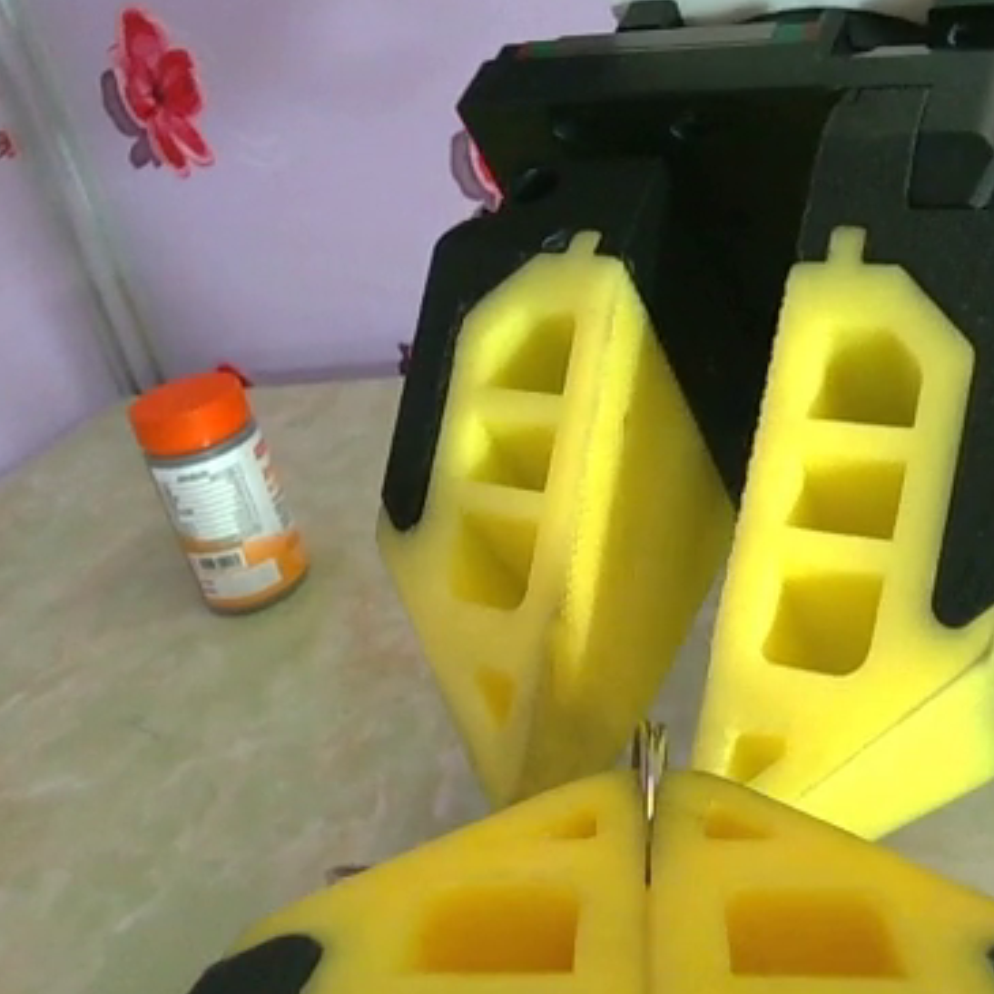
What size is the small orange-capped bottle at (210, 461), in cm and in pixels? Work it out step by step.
True span ≈ 11.5 cm
Edges: (177, 382), (269, 603)
Apparent span = √((269 − 177)² + (603 − 382)²) = 239 px
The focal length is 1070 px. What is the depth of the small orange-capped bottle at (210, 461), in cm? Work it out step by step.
Distance from the camera = focal length × true span / apparent span = 1070 × 11.5 / 239 = 51.5 cm
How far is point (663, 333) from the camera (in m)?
0.133
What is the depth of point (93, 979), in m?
0.339
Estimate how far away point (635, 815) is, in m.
0.081
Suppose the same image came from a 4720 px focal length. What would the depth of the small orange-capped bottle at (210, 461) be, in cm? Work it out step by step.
Distance from the camera = focal length × true span / apparent span = 4720 × 11.5 / 239 = 227.1 cm
